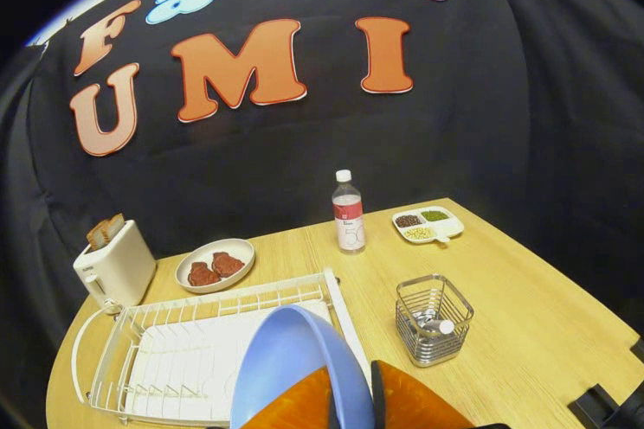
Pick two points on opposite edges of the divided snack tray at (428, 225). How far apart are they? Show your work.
True span: about 16.2 cm
Edges: (395, 227), (462, 222)
Span in pixels = sqrt((462 - 395)^2 + (227 - 222)^2) = 67 px
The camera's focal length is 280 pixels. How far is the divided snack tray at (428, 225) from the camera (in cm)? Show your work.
Depth = focal length * true span / span in pixels = 280 * 16.2 / 67 = 67.7 cm
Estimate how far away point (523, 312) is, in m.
0.39
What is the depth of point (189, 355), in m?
0.37
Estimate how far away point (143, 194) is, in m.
0.64
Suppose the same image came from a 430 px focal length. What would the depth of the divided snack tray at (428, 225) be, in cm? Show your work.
Depth = focal length * true span / span in pixels = 430 * 16.2 / 67 = 104.0 cm
